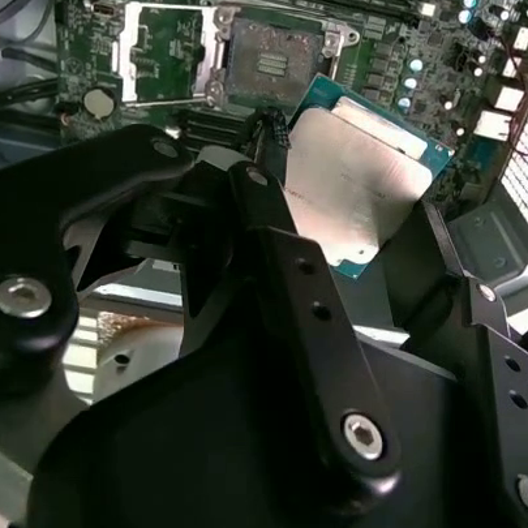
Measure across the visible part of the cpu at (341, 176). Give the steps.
Real size ~ 4.2 cm
Opposite edges: (290, 144), (406, 217)
Size in pixels = sqrt((406 - 290)**2 + (217 - 144)**2) = 137 px
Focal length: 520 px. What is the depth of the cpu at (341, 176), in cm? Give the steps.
Distance = focal length * real size / size in pixels = 520 * 4.2 / 137 = 15.9 cm
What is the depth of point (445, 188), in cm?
39.1
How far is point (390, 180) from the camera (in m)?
0.15
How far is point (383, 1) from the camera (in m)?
0.32
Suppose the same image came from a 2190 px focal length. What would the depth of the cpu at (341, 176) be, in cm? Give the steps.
Distance = focal length * real size / size in pixels = 2190 * 4.2 / 137 = 67.1 cm
